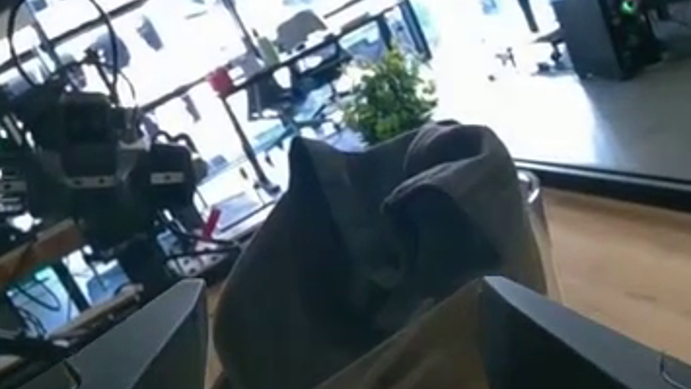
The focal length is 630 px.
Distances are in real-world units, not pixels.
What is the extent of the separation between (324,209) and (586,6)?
353.9 cm

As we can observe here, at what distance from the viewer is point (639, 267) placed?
0.44m

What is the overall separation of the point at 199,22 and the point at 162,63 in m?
0.40

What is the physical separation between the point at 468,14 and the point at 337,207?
14.940 feet

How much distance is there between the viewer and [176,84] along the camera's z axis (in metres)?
4.55

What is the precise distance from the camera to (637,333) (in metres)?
0.38

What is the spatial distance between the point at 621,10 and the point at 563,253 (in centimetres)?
342.0

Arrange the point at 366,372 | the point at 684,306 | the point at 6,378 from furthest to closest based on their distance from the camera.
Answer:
the point at 6,378, the point at 684,306, the point at 366,372

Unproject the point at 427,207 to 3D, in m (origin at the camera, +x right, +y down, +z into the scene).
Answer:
(0.044, 0.007, 0.350)

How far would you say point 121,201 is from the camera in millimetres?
591

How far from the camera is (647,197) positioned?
0.51m

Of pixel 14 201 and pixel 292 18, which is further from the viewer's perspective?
pixel 292 18

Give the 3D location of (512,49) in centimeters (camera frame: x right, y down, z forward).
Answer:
(119.1, -104.0, 469.2)

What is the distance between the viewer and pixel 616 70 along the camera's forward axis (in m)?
3.57

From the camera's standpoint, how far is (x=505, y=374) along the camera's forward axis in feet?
0.32

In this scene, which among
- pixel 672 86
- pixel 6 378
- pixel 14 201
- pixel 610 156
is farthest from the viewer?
pixel 672 86

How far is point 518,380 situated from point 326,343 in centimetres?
34.4

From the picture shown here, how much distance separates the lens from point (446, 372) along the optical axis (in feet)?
1.14

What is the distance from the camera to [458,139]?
381 mm

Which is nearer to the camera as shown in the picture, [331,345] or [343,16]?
[331,345]

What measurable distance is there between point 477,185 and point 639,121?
3063 millimetres

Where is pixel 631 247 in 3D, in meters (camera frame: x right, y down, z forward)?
(0.203, 0.038, 0.467)
